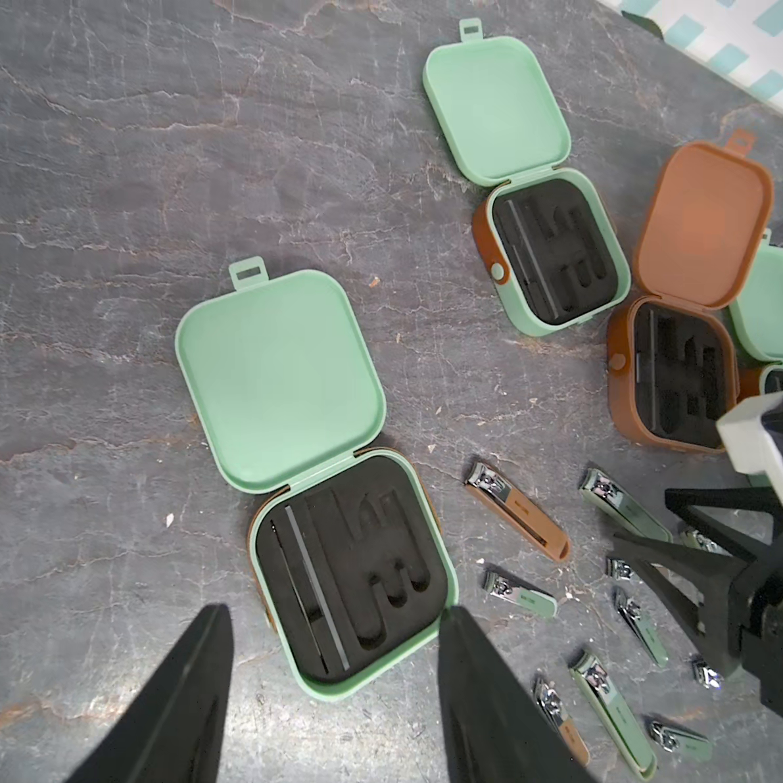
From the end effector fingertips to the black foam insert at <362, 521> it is 0.17 m.
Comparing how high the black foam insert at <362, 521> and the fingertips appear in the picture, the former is higher.
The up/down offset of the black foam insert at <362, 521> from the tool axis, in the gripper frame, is 0.10 m down.
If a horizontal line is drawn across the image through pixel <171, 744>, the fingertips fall above it.
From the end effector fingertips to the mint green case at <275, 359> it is 0.18 m.
